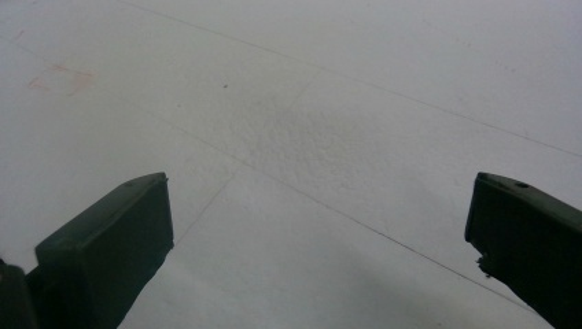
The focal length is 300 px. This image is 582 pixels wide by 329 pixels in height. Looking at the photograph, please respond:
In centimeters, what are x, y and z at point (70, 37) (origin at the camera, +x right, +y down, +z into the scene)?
(-19.2, -11.1, 25.9)

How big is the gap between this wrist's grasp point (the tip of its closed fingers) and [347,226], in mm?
51

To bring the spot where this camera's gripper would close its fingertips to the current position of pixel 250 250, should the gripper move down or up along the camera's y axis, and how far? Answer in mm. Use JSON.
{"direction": "down", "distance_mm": 36}

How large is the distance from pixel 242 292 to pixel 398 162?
0.108m

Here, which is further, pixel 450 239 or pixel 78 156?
pixel 78 156

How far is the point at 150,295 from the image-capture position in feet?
0.458

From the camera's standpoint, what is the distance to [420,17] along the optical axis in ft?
0.796

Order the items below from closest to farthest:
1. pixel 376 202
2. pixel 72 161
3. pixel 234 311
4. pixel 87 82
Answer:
pixel 234 311, pixel 376 202, pixel 72 161, pixel 87 82

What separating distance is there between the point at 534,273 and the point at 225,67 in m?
0.210

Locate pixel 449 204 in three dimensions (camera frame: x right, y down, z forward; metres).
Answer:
(0.082, 0.021, 0.154)

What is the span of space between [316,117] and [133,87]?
137 millimetres

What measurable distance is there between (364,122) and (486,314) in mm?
115

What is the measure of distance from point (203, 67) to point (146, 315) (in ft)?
0.551

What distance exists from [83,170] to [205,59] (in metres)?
0.115

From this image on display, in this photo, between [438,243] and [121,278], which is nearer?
[121,278]

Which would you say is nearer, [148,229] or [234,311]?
[148,229]

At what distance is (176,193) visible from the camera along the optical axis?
0.168m

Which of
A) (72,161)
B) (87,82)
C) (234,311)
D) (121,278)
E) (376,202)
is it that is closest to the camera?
(121,278)

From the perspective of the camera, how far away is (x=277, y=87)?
0.208 meters

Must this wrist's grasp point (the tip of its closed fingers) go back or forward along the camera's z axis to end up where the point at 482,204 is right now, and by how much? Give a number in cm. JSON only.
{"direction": "back", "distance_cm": 2.8}

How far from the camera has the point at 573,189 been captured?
0.507 feet

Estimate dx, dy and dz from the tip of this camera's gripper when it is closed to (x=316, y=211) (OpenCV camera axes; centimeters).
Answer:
(0.5, 1.8, 4.4)

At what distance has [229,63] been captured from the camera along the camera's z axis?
225mm

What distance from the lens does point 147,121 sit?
199 millimetres

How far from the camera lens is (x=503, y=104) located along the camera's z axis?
18.7 cm

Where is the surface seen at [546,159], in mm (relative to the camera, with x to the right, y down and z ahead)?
(143, -2, 165)

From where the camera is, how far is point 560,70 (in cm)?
20.0
